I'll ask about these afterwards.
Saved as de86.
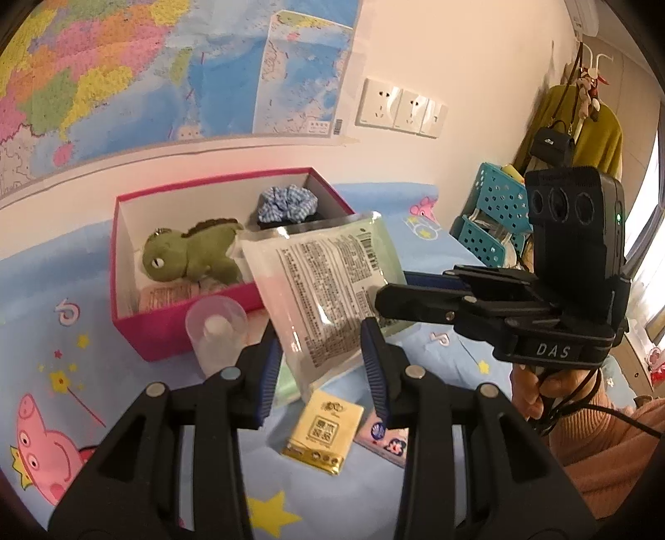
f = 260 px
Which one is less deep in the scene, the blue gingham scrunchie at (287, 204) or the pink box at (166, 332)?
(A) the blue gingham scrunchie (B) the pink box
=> B
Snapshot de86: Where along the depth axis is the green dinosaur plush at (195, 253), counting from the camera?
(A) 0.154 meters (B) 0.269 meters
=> B
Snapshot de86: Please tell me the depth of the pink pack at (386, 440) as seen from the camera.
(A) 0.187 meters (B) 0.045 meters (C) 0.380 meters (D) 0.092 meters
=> A
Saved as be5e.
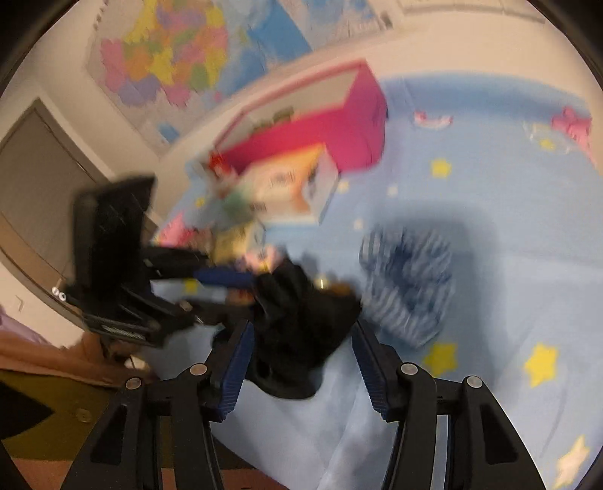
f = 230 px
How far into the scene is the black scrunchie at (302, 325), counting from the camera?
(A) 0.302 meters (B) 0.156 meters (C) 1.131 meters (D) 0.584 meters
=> B
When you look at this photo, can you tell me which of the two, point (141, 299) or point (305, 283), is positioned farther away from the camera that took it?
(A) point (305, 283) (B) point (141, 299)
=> A
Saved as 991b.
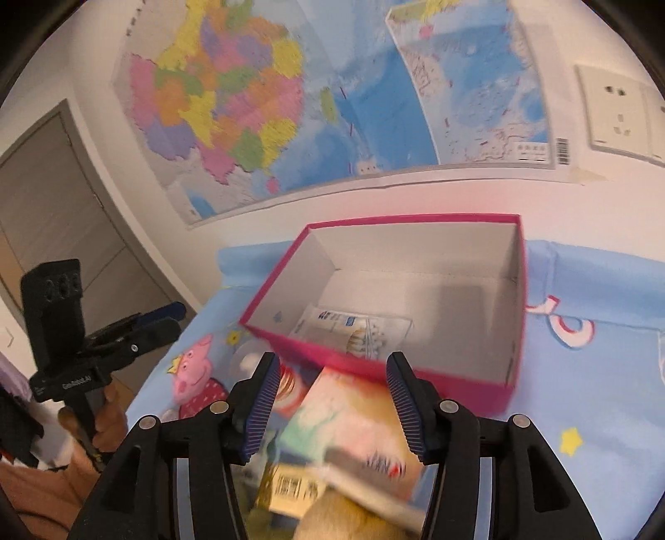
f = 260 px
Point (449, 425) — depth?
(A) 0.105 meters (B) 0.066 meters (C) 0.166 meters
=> B
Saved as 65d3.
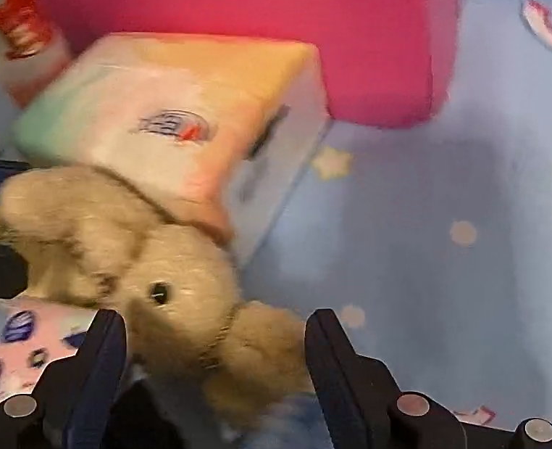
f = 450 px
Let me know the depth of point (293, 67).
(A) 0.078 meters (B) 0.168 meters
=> B
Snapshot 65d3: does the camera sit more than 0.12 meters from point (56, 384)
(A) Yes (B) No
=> B
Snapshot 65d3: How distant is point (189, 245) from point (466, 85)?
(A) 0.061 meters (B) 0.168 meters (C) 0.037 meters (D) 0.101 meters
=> B
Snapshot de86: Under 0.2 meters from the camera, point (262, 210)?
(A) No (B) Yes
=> A
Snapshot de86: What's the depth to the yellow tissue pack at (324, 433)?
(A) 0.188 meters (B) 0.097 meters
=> A
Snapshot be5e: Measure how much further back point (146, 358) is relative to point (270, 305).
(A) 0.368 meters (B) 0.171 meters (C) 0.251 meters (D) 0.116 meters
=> D
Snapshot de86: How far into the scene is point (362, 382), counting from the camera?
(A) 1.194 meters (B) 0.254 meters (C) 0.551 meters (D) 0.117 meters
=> B
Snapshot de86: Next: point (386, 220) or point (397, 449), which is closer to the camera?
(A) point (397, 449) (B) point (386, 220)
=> A
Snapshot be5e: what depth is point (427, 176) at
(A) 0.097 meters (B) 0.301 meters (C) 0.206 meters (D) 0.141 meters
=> C
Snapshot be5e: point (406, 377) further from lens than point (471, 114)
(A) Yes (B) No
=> B
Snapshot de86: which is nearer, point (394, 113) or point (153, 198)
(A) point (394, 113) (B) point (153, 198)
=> B
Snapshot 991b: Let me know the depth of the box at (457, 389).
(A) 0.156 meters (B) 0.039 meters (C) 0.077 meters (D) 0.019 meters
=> A
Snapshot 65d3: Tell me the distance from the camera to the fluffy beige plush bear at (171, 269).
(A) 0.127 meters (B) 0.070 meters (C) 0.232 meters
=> A
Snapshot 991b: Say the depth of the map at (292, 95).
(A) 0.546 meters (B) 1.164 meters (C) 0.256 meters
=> C
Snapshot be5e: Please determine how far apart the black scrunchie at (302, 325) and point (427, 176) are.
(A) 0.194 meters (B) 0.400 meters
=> A
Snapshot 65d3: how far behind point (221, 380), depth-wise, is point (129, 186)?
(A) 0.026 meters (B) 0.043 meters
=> A
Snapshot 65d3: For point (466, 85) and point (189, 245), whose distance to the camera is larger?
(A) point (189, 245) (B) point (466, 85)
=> B
